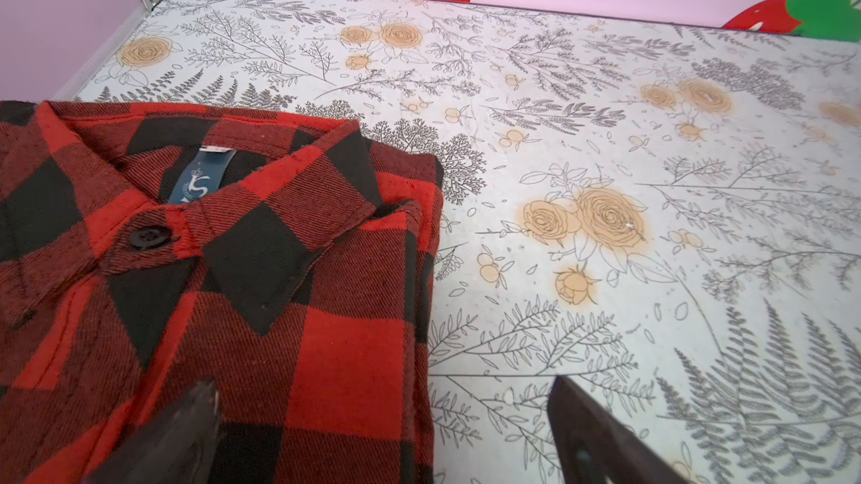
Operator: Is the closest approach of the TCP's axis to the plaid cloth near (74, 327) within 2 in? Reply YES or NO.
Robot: NO
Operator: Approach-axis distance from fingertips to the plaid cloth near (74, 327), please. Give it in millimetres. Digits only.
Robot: 20
